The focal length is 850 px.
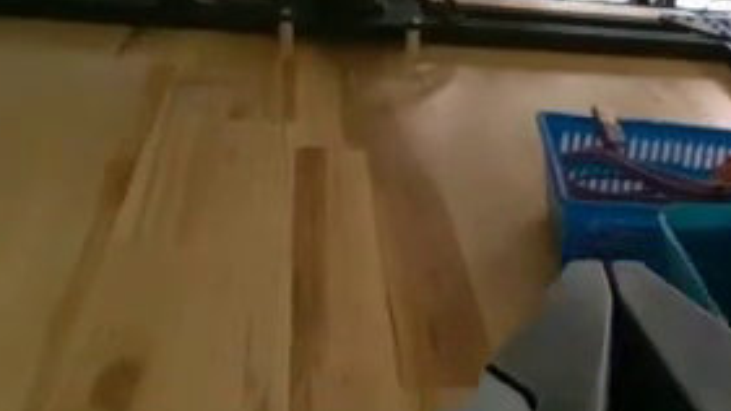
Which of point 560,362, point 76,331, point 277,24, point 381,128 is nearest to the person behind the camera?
point 560,362

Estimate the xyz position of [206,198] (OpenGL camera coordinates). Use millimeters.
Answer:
(-83, 4, -487)

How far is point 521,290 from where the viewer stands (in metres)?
0.422

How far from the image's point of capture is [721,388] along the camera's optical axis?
6.8 centimetres

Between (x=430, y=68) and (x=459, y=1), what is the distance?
0.155 meters

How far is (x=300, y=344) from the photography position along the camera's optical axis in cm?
37.9

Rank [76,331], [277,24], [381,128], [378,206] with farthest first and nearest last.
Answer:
1. [277,24]
2. [381,128]
3. [378,206]
4. [76,331]

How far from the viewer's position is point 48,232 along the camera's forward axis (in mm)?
449

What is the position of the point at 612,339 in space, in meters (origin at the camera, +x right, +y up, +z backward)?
(0.024, -0.013, -0.081)

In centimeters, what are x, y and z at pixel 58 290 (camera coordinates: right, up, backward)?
(-13.1, -3.6, -40.8)

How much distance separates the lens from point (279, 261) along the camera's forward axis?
1.430 feet

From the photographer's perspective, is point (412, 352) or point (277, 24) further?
point (277, 24)

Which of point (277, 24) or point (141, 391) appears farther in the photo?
point (277, 24)

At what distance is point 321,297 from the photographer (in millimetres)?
410

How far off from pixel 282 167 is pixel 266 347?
0.556ft

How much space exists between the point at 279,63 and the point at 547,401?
2.076 ft

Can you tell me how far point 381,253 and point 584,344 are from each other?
369mm

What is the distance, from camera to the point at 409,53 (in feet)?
2.379

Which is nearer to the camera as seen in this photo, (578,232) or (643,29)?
(578,232)

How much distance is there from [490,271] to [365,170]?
0.124 meters

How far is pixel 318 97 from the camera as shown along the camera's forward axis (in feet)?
2.061

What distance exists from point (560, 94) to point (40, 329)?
1.388 ft

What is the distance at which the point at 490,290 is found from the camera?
0.422 metres
